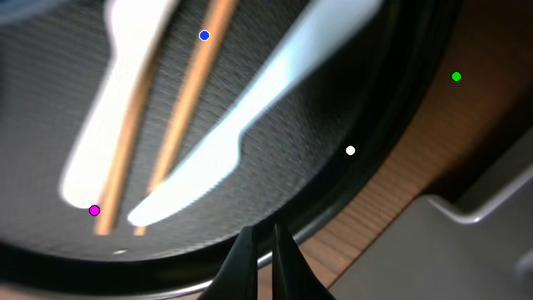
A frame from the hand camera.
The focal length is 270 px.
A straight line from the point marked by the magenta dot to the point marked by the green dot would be 21.3 centimeters long.
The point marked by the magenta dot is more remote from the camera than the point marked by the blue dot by 3.6 centimeters.
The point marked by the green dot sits 13.2 centimeters from the camera.
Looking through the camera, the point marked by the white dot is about 13.9 centimeters away.
